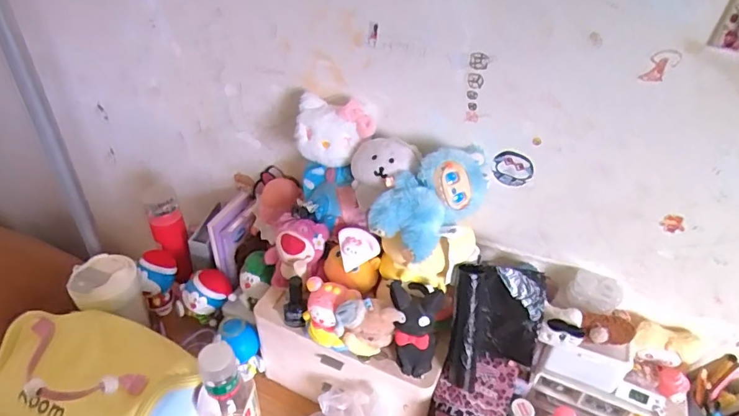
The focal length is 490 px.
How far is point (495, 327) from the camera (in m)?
0.548
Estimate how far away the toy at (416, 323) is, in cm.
58.1
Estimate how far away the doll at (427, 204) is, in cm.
56.2
